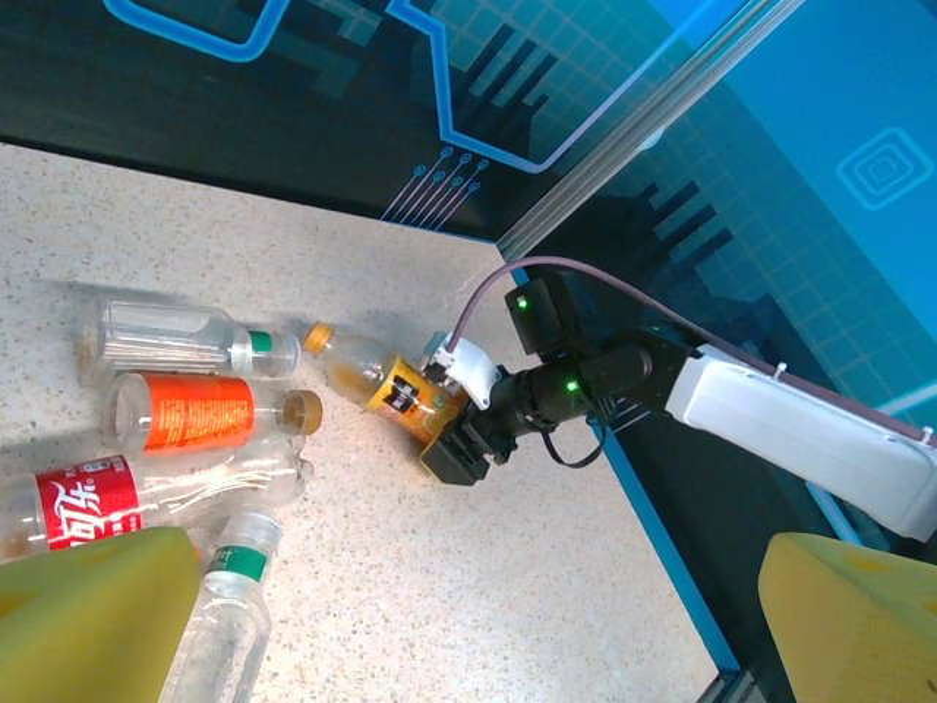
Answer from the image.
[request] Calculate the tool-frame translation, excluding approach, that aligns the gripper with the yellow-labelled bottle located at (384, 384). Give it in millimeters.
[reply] 87 millimeters to the left, then 197 millimeters down
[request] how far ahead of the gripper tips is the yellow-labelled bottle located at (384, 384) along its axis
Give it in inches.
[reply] 15.4 inches
